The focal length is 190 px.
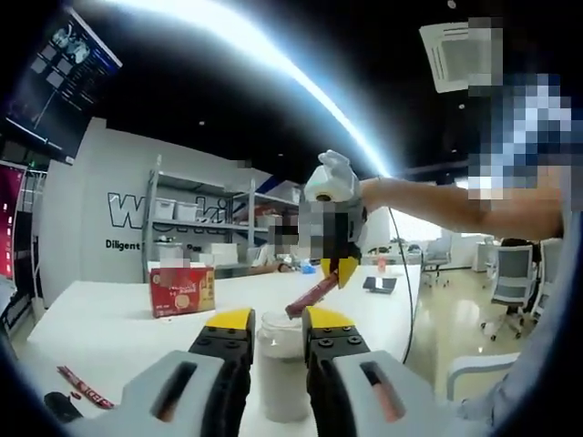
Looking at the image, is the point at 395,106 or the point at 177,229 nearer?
the point at 395,106

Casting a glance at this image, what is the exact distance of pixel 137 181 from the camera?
2.095 m

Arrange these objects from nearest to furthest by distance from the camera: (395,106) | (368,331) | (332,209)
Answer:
(332,209), (368,331), (395,106)

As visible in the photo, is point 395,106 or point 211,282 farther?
point 395,106

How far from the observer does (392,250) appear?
10.435 ft

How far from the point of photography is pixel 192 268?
59.4 cm

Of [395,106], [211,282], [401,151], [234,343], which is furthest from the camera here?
[401,151]

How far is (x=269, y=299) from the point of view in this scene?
0.819 meters

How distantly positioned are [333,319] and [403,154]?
14.204 feet

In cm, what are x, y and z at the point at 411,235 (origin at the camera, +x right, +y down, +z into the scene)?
(345.7, 41.1, 441.9)

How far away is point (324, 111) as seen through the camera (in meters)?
2.353

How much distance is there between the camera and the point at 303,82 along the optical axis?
1.587m

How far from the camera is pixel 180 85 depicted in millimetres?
1570

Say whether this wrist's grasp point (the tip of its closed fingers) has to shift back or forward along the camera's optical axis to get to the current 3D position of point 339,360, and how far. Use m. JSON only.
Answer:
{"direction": "back", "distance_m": 0.070}

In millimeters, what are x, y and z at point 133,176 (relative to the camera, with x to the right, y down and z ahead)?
(-2150, -627, 2045)

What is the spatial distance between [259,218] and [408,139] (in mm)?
3186

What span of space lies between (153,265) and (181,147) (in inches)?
112.04

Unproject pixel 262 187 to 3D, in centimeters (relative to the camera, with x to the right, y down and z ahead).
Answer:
(-46.9, -70.5, 401.7)

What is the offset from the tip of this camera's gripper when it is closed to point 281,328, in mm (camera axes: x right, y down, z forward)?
(-2, 66, 60)

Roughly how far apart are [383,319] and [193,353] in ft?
2.075

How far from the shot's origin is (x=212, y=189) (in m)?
2.747

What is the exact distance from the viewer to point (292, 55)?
139.1 centimetres

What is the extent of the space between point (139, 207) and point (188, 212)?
0.813 metres

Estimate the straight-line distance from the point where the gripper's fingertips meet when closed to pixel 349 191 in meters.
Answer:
0.191

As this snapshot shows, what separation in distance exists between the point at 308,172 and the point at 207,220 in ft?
8.378

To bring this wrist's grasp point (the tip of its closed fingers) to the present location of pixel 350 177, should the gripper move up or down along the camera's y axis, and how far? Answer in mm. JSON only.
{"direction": "up", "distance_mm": 113}

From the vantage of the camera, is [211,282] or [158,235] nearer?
[211,282]
